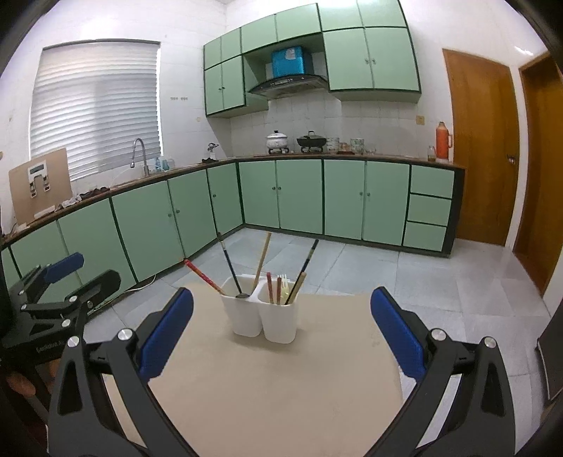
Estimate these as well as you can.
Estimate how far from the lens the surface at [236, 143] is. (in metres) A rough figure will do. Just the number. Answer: 2.70
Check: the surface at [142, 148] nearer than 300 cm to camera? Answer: yep
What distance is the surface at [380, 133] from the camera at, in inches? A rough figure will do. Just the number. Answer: 72
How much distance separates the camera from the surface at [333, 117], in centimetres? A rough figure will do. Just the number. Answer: 200
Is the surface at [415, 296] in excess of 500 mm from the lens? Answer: yep
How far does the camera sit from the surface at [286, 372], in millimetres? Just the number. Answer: 338
